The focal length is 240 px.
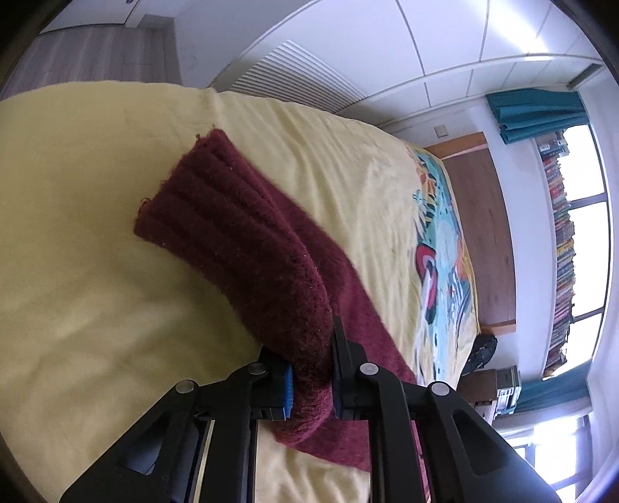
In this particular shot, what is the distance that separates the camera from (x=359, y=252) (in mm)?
314

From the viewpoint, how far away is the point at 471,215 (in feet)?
4.57

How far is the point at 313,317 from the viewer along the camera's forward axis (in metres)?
0.09

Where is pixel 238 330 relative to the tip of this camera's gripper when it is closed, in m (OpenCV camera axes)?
(-0.048, 0.013, 0.022)

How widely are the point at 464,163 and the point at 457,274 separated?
796 millimetres

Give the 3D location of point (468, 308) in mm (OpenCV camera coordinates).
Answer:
(1030, 317, 1277)

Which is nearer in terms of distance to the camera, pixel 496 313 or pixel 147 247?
pixel 147 247

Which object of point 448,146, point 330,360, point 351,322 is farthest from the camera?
point 448,146

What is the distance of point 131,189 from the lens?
12.2 centimetres

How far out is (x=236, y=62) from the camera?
1.402ft

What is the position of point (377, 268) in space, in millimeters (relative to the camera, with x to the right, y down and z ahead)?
(103, 13, 352)

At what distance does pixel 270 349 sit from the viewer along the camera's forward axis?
8.8cm

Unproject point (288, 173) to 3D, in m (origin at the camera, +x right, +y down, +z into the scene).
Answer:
(-0.024, -0.094, 0.247)

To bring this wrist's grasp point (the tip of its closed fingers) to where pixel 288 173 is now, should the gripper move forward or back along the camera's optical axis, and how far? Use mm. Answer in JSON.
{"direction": "forward", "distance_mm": 117}

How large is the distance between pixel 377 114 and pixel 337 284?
1.46 metres

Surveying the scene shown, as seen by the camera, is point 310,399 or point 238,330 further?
point 238,330

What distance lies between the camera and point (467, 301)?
125.9 cm

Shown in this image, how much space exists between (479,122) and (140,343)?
1950 mm

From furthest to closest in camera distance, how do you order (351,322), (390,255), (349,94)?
(349,94), (390,255), (351,322)

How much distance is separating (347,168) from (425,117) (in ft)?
5.23

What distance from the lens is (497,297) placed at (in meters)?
1.44

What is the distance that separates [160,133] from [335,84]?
2.742ft

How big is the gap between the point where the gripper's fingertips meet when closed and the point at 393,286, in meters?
0.30

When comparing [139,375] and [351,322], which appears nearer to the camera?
[139,375]

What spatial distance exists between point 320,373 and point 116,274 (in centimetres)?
12.6

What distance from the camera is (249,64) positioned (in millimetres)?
451

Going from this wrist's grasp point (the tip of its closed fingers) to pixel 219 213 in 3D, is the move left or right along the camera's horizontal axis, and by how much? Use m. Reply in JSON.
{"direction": "left", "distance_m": 0.040}
